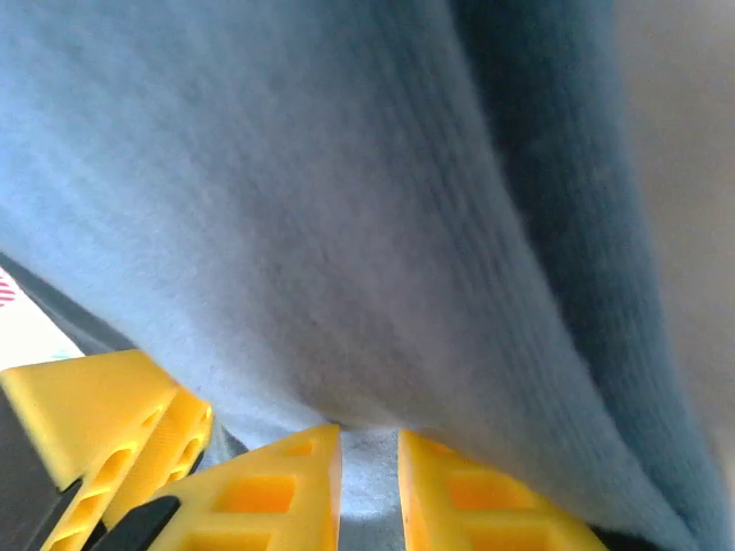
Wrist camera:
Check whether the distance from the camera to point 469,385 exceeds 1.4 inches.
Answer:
Yes
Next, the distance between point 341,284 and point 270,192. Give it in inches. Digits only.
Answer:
0.7
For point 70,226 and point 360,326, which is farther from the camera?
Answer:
point 70,226
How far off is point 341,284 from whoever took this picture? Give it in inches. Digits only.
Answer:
2.6
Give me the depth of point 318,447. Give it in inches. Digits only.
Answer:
3.1
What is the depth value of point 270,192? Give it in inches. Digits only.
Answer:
2.5
